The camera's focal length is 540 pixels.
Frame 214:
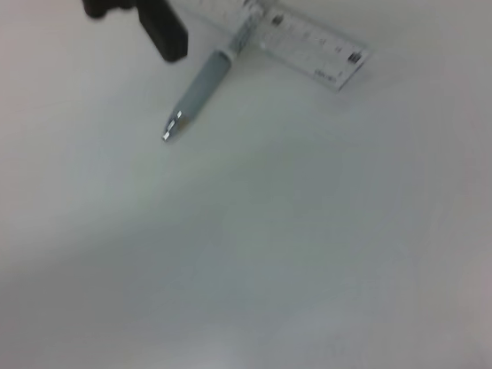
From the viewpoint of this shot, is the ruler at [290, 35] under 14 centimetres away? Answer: nope
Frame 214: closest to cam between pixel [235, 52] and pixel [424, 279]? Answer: pixel [424, 279]
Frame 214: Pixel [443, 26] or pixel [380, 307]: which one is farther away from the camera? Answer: pixel [443, 26]
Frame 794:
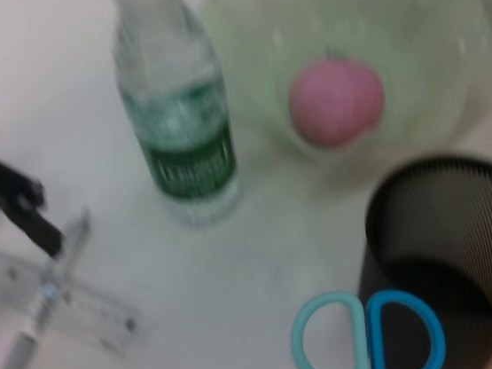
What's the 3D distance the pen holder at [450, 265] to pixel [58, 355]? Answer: 24.0 centimetres
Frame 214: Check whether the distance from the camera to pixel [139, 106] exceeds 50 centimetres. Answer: nope
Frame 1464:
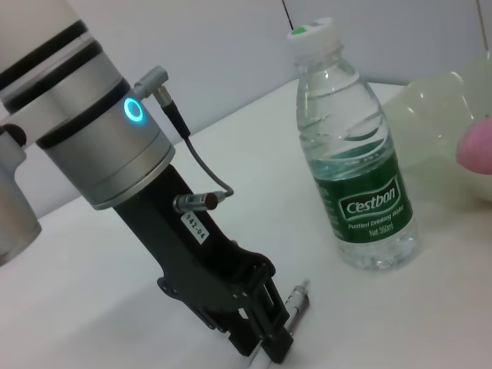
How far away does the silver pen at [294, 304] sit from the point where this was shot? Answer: 38.0 centimetres
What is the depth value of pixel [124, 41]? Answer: 77.7 centimetres
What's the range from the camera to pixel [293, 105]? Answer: 80.1 centimetres
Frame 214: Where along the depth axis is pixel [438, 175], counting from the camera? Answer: 24.5 centimetres
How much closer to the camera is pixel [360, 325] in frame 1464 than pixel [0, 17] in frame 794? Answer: 17.8 centimetres
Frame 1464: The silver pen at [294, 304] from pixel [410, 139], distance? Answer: 21.0 centimetres
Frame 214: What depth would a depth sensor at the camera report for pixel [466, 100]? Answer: 25.7 centimetres
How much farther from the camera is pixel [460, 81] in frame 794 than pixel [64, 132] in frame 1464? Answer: 10.6 centimetres
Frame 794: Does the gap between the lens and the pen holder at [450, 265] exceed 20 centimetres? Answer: yep
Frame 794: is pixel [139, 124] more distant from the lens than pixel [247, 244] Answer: nope
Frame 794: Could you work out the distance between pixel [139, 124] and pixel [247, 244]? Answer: 11.2 centimetres
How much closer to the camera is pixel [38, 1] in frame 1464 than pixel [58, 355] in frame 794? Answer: 8.5 centimetres
